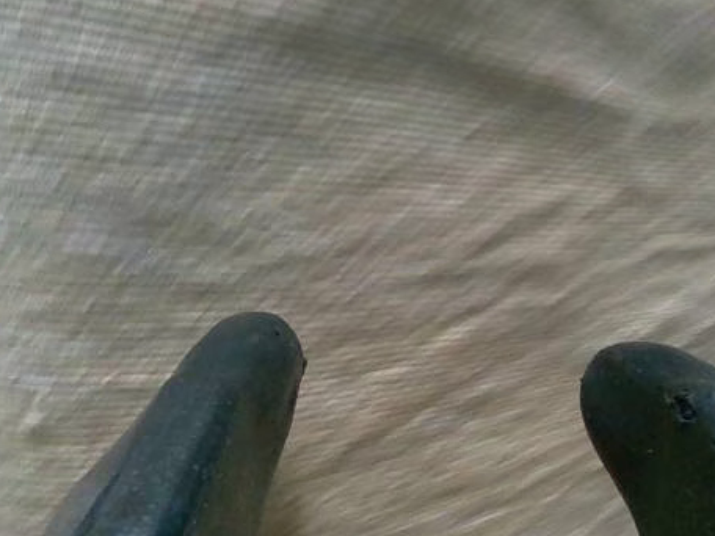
Q1. Say how much deeper the point at <464, 361> sits than the point at <364, 217>. Tell me briefly.
A1. Around 1.0 inches, I think.

Q2. Work out how far the point at <464, 361> is from the point at <364, 217>. Tell me briefly.
A2. Looks like 2.0 inches.

Q3. For my depth test, please say which of the point at <212, 25> and the point at <328, 394> is the farther object. Answer in a sentence.
A3. The point at <328, 394>, it's more distant.

Q4. Could you estimate how far the point at <497, 403> is from the camera? Answer in a sentence.
A4. The depth is 6.8 inches.

Q5. Which one is farther, camera-wise: the point at <522, 101> or the point at <91, 159>? Answer in a sentence.
A5. The point at <522, 101> sits farther back.

